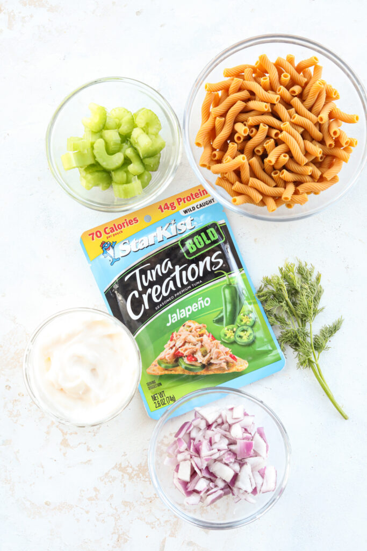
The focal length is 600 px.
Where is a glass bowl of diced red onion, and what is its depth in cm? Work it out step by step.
Location: (220, 458)
Edge pixels: (152, 435), (287, 481)
Apparent size = √((287 - 152)² + (481 - 435)²) = 143 px
Actual size ≈ 10.2 cm
Depth = focal length × actual size / apparent size = 600 × 10.2 / 143 = 42.8 cm
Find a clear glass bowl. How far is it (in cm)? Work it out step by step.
Location: (226, 503)
Edge pixels: (206, 528), (229, 389)
Apparent size = √((229 - 206)² + (528 - 389)²) = 141 px
Actual size ≈ 10.3 cm
Depth = focal length × actual size / apparent size = 600 × 10.3 / 141 = 43.8 cm
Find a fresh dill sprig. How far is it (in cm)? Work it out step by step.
Location: (299, 316)
Edge pixels: (282, 267), (344, 417)
Apparent size = √((344 - 282)² + (417 - 267)²) = 162 px
Actual size ≈ 12.3 cm
Depth = focal length × actual size / apparent size = 600 × 12.3 / 162 = 45.6 cm
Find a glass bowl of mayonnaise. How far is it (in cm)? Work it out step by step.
Location: (81, 366)
Edge pixels: (51, 316), (112, 417)
Apparent size = √((112 - 51)² + (417 - 316)²) = 118 px
Actual size ≈ 8.3 cm
Depth = focal length × actual size / apparent size = 600 × 8.3 / 118 = 42.2 cm
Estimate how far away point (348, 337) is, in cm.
46.8
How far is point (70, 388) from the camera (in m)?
0.419
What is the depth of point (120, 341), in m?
0.430
